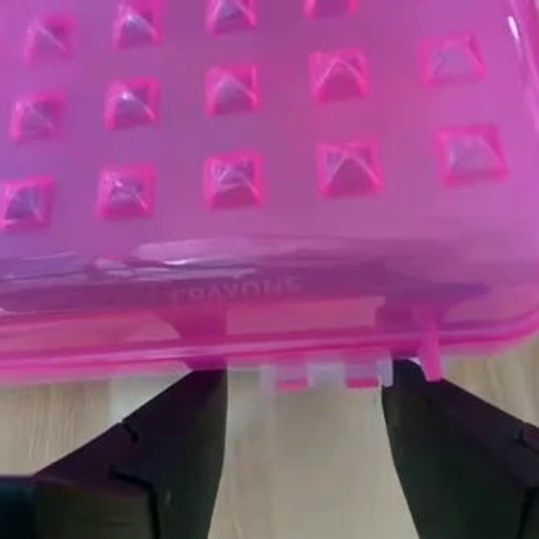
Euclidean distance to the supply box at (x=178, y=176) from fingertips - 5 cm.
